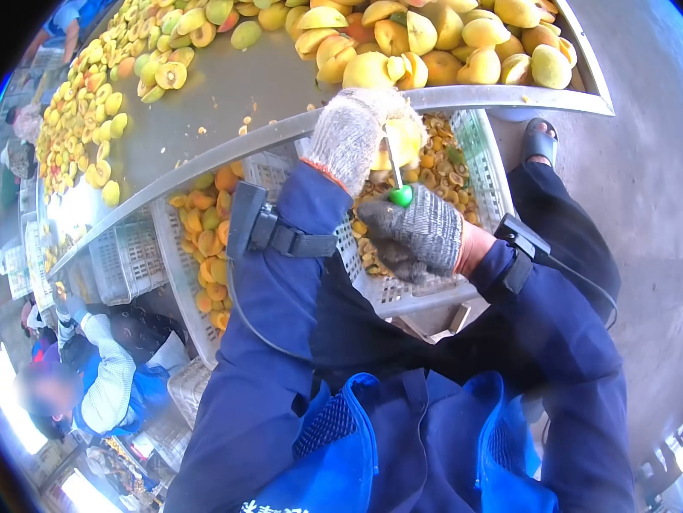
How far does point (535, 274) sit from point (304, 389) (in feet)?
0.939

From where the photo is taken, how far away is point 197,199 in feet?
1.928

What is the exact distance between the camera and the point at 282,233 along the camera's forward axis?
0.762 ft

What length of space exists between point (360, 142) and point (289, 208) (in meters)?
0.080

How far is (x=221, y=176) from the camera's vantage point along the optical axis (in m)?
0.586

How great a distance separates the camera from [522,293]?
0.721 feet

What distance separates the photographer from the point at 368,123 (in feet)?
0.597

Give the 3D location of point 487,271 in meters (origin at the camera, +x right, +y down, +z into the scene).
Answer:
(0.148, 0.015, 0.239)

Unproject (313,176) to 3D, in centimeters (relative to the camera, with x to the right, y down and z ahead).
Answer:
(-2.4, -6.6, 21.2)

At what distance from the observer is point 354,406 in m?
0.221

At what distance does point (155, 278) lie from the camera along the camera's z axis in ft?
2.740

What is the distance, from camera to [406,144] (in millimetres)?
225

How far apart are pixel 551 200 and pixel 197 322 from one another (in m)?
0.908

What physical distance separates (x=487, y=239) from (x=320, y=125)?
195mm

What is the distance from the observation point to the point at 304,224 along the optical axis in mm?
227

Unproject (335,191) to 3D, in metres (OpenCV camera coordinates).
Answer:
(-0.006, -0.056, 0.221)

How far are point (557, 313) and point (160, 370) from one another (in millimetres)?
1094
